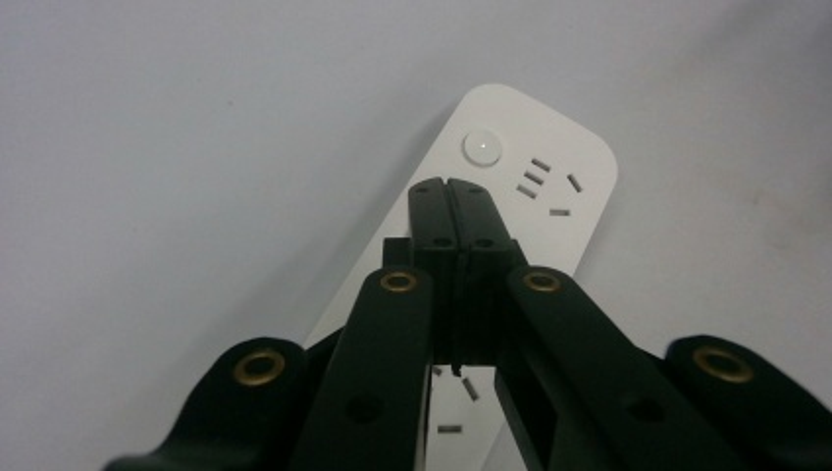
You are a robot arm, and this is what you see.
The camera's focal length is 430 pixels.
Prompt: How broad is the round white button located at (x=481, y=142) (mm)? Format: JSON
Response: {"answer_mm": 14}

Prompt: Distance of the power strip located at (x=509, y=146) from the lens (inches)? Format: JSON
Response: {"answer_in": 6.5}

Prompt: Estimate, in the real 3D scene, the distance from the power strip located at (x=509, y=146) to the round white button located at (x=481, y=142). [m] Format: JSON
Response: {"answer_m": 0.011}

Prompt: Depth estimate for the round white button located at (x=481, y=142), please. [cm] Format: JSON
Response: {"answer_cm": 16.2}

